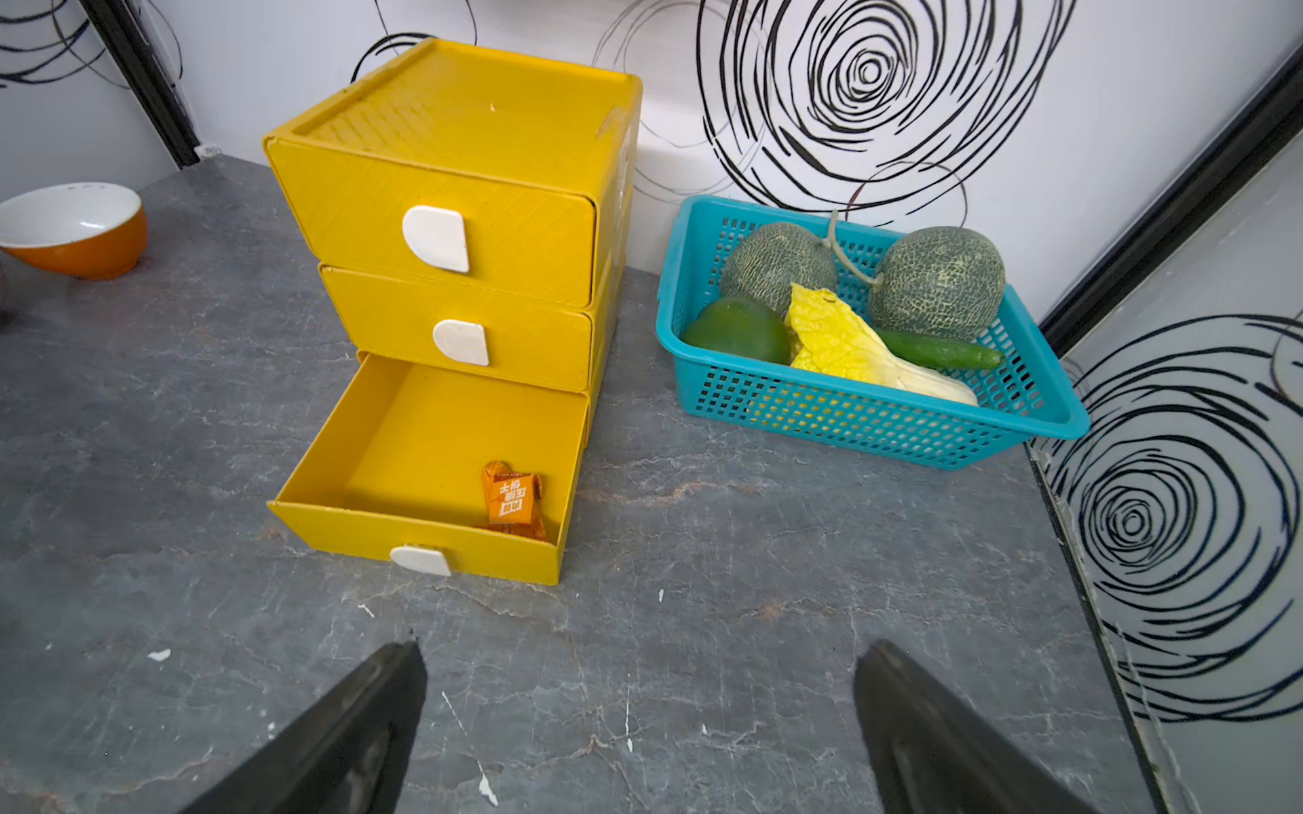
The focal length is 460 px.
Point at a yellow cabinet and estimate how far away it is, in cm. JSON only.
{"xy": [452, 119], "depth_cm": 29.3}
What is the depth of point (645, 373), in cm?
48.5
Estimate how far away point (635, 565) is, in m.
0.354
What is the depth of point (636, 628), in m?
0.326
